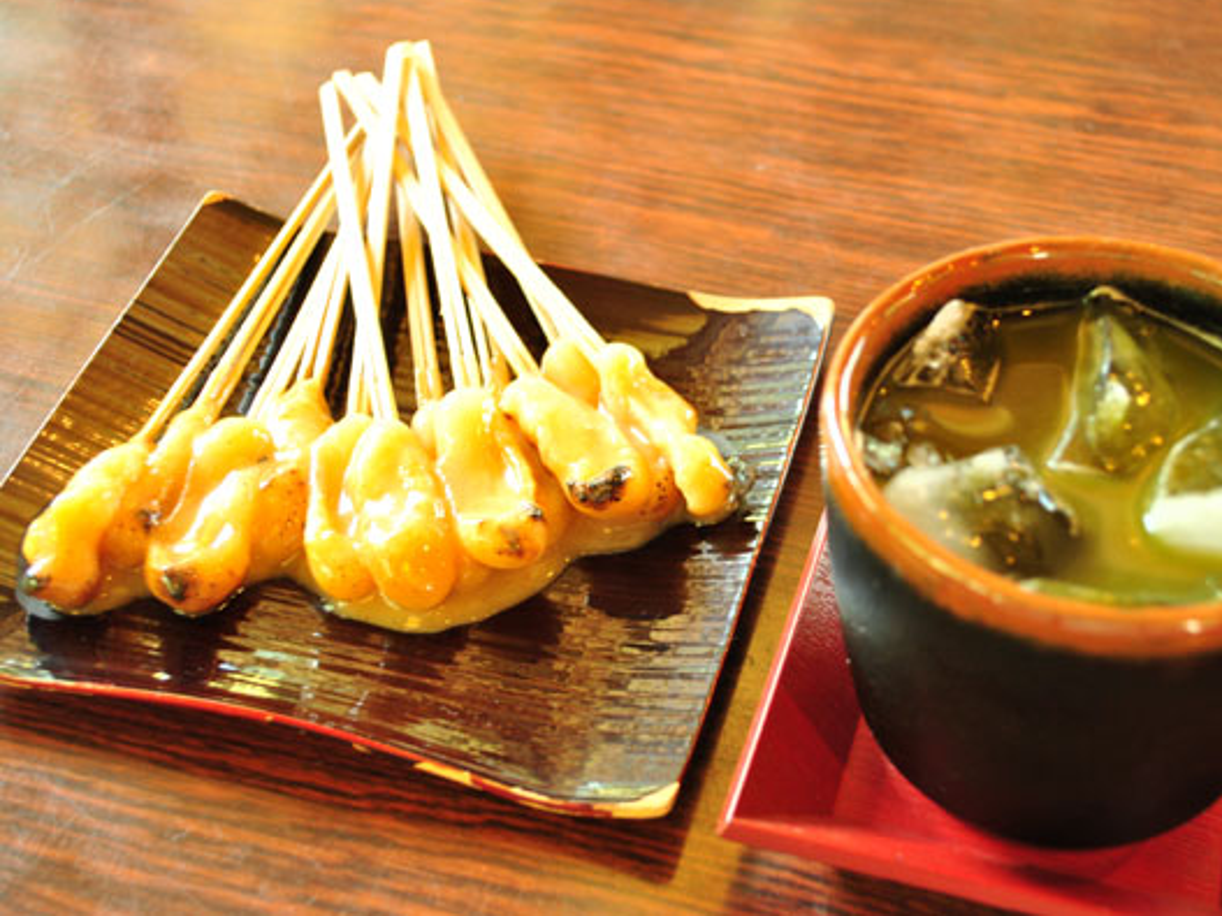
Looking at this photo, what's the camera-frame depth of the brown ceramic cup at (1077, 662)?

25.6cm

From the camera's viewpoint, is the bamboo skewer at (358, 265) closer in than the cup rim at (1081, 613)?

No

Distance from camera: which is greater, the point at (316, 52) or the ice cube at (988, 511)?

The point at (316, 52)

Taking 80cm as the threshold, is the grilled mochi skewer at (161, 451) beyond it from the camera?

No

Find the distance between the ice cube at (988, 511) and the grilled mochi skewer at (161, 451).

18.8cm

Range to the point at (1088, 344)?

29.9cm

